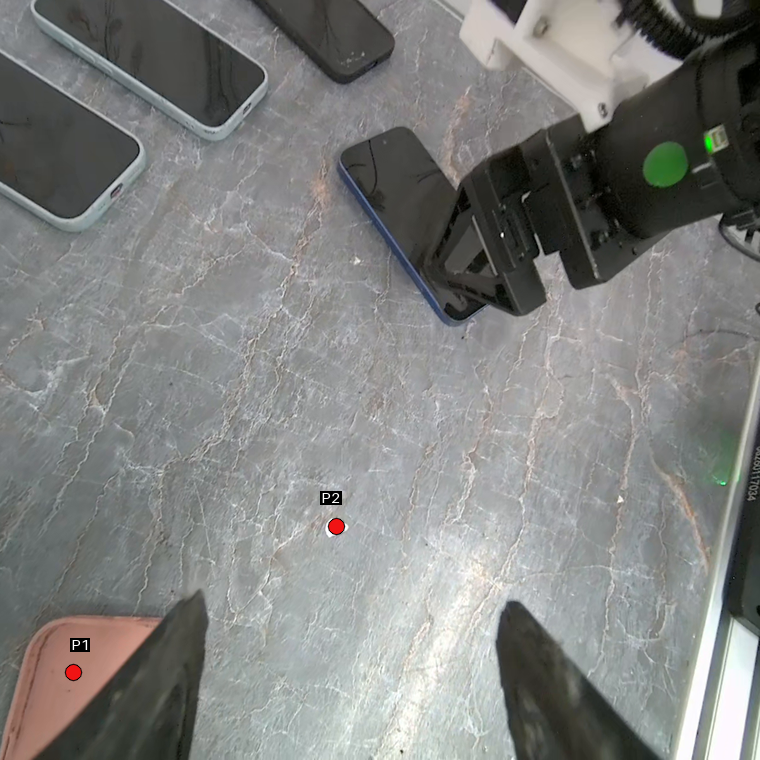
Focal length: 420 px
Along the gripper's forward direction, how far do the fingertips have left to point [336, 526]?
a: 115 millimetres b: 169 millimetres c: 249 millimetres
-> a: 115 millimetres
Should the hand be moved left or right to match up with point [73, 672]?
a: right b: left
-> b: left
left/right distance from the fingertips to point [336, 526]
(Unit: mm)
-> 7 millimetres left
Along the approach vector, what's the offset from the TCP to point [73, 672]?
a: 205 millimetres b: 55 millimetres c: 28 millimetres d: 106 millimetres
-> b: 55 millimetres
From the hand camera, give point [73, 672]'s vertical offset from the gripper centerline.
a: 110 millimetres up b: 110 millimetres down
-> b: 110 millimetres down
